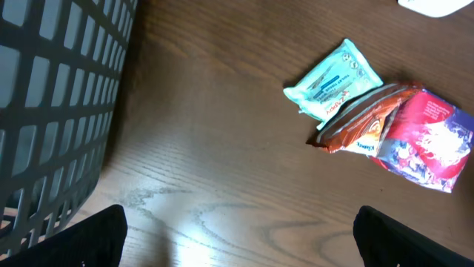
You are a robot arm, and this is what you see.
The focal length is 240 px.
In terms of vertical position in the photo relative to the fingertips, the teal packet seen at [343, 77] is further up.
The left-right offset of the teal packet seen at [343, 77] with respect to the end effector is 14.8 centimeters right.
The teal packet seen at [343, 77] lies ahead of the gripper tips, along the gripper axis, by 26.9 centimeters.
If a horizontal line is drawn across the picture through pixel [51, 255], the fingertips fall above it.
